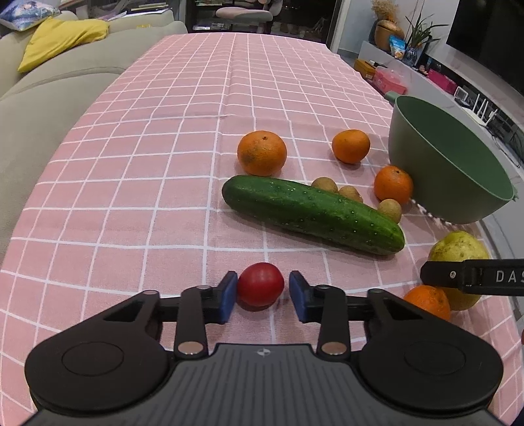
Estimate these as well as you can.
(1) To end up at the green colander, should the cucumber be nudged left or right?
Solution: Right
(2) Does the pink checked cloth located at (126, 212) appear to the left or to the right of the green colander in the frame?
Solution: Left
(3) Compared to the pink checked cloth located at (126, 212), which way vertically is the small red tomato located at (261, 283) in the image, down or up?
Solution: Down
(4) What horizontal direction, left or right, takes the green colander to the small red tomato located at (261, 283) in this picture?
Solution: Left
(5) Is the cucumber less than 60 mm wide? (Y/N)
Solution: Y
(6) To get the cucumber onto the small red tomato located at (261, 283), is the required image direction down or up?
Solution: Down
